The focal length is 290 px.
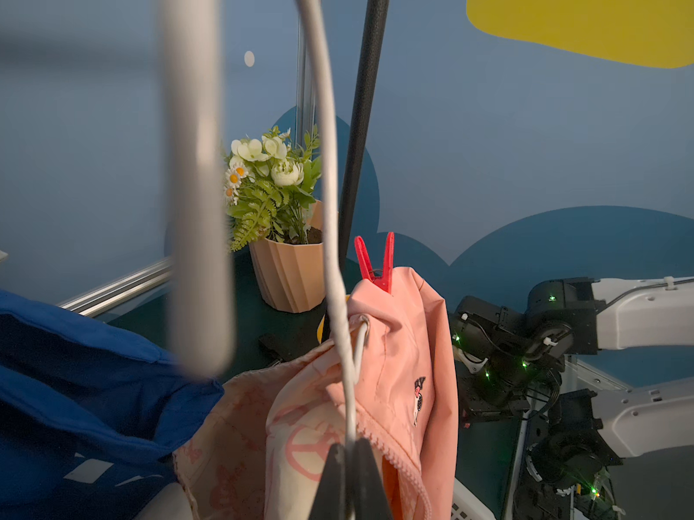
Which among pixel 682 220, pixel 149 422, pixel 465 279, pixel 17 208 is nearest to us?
pixel 149 422

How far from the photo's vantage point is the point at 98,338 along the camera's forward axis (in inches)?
6.92

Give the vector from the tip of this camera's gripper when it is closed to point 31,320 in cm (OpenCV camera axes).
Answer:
(-17.0, -2.6, 6.3)

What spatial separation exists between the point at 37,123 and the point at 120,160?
0.100 metres

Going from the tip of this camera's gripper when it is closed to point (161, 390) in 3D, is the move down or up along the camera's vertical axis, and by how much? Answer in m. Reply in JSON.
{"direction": "down", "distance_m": 0.040}

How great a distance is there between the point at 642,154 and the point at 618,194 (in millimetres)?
64

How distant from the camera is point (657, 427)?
0.321 m

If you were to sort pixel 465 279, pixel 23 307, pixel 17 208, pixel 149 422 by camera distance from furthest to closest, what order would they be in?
pixel 465 279 > pixel 17 208 > pixel 149 422 > pixel 23 307

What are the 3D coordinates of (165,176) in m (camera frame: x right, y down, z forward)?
(-0.335, -0.142, 0.546)

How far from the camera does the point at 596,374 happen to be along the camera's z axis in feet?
2.082

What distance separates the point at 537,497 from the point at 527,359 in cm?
22.7

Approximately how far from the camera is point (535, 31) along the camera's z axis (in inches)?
19.85

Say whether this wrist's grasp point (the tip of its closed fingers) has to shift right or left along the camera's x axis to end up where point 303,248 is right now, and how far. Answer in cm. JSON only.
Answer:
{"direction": "left", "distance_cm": 7.6}

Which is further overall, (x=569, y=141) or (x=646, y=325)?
(x=569, y=141)

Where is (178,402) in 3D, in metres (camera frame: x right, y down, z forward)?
(-0.127, 0.101, 0.214)

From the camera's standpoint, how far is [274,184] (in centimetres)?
43.7

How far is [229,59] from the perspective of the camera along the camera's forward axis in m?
0.557

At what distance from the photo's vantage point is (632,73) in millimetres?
470

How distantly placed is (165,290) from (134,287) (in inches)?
2.16

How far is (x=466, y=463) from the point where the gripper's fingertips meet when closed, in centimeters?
47.5

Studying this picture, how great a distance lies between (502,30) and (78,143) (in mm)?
687

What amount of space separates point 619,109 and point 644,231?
205 mm

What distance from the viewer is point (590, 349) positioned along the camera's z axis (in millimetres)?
315

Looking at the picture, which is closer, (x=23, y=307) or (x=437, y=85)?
(x=23, y=307)

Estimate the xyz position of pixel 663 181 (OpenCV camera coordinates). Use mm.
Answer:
(526, -122, 494)

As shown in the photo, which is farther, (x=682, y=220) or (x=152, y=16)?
(x=682, y=220)

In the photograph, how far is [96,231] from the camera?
1.609 ft
